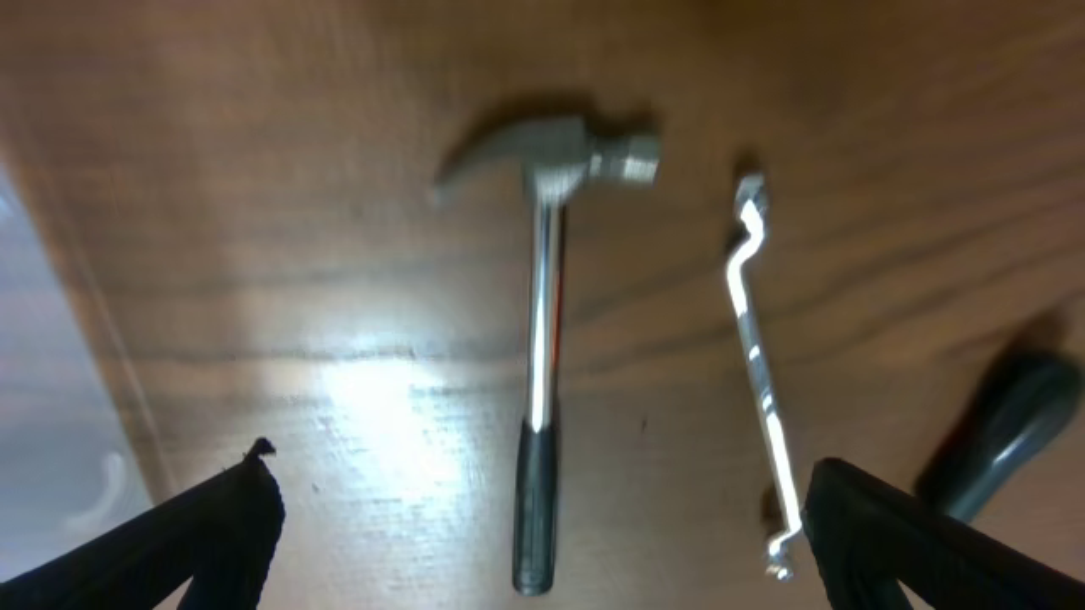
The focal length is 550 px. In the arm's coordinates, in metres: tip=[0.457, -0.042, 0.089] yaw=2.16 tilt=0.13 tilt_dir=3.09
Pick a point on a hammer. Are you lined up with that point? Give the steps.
Hammer: at (541, 339)
Spot straight below the gripper: (516, 310)
Error right in the picture ≈ 0.009 m
Error up in the picture ≈ -0.011 m
Picture right, in the arm's axes = (cos(yaw), sin(yaw)) = (cos(2.16), sin(2.16)) = (-0.556, 0.831)
Picture up, in the arm's axes = (-sin(yaw), cos(yaw)) = (-0.831, -0.556)
Move = error right × picture right + error up × picture up = 0.009 × (-0.556, 0.831) + (-0.011) × (-0.831, -0.556) = (0.004, 0.014) m
Goal = tip + move = (0.457, -0.042) + (0.004, 0.014) = (0.461, -0.028) m
Length of the move = √(0.004² + 0.014²) = 0.015 m
Lined up (within 0.02 m)? 0.015 < 0.02, so yes
